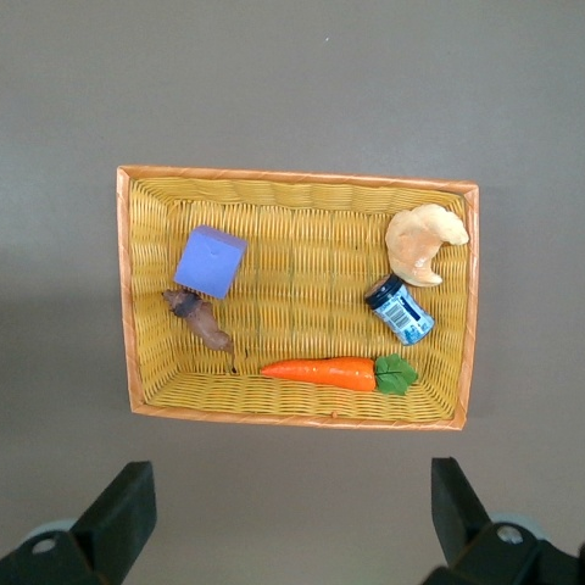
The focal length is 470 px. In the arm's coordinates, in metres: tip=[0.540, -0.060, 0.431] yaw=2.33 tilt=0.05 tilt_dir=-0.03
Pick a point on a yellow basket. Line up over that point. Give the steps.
Yellow basket: at (295, 178)
Going straight down, the gripper lands at: (324, 291)
Error right in the picture ≈ -0.029 m
Error up in the picture ≈ 0.132 m
Picture right, in the arm's axes = (cos(yaw), sin(yaw)) = (cos(2.33), sin(2.33)) = (-0.688, 0.725)
Picture up, in the arm's axes = (-sin(yaw), cos(yaw)) = (-0.725, -0.688)
Move = error right * picture right + error up * picture up = -0.029 * (-0.688, 0.725) + 0.132 * (-0.725, -0.688) = (-0.076, -0.112) m
New position = tip + move = (0.540, -0.060) + (-0.076, -0.112) = (0.464, -0.172) m
Length of the move = sqrt((-0.076)^2 + (-0.112)^2) = 0.135 m
Lined up already (within 0.02 m)? 0.135 >= 0.02, so no
